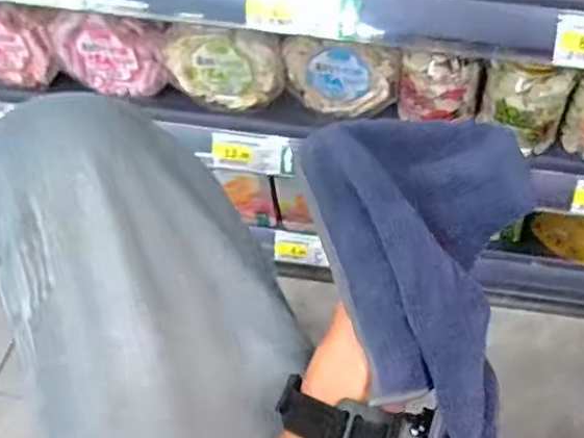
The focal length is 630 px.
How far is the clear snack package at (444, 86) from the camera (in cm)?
62.2
